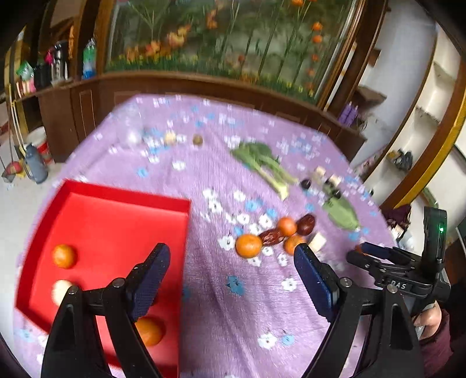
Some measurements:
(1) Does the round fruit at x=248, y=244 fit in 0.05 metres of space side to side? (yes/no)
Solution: yes
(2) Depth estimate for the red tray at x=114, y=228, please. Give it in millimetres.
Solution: 213 millimetres
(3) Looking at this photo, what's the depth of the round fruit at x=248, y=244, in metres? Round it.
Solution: 0.23 metres
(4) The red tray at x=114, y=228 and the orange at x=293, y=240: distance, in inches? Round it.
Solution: 11 inches
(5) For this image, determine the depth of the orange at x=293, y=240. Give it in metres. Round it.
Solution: 0.26 metres
